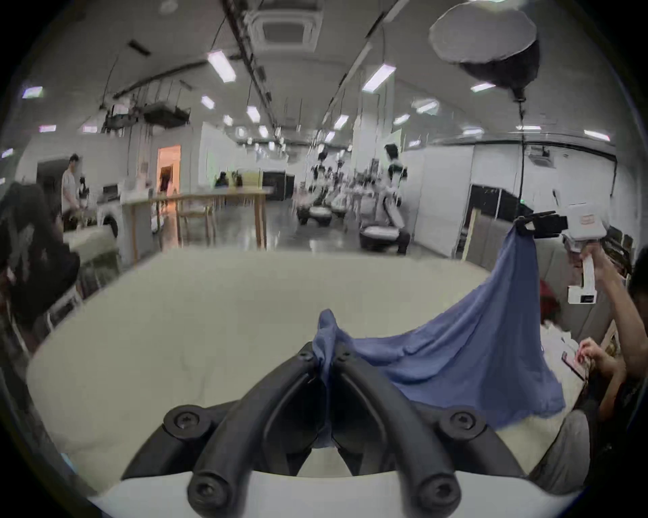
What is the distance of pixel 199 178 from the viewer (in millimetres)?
5302

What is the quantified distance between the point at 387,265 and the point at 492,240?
733 mm

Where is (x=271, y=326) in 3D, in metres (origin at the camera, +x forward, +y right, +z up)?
(0.471, -0.139, -0.175)

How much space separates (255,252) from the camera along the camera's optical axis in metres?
0.984

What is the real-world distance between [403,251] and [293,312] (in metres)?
2.375

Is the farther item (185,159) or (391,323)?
(185,159)

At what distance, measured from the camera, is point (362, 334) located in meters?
0.473

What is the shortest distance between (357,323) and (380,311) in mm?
109

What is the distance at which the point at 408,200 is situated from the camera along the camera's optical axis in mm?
3371

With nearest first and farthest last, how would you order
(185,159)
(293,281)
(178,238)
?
(293,281), (178,238), (185,159)

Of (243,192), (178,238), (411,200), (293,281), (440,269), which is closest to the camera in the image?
(293,281)

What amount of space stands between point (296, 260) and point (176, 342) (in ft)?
2.147

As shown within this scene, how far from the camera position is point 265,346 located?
403mm

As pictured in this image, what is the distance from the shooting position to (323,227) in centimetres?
387.5

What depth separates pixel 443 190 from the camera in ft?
8.345

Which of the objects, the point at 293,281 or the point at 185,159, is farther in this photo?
the point at 185,159

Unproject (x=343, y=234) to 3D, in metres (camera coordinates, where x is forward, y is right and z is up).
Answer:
(3.471, 0.349, 0.453)

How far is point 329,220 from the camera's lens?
12.568 feet

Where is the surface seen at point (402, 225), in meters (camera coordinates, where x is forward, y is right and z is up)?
(2.575, 1.124, 0.485)

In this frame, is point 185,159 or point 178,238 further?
point 185,159

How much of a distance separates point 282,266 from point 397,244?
2.059 meters

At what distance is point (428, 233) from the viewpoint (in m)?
2.975

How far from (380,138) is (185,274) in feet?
20.566
